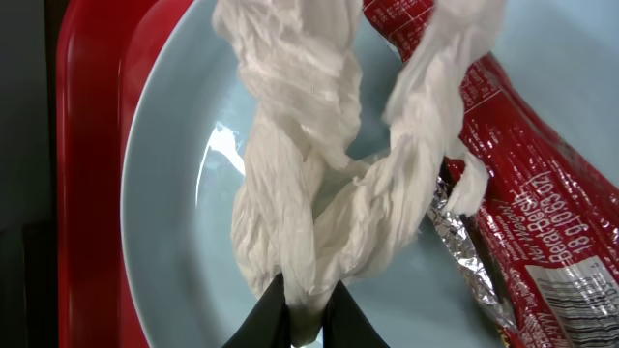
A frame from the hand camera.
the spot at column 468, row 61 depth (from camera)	0.082 metres
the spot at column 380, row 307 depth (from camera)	0.102 metres
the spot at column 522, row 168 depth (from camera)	0.077 metres
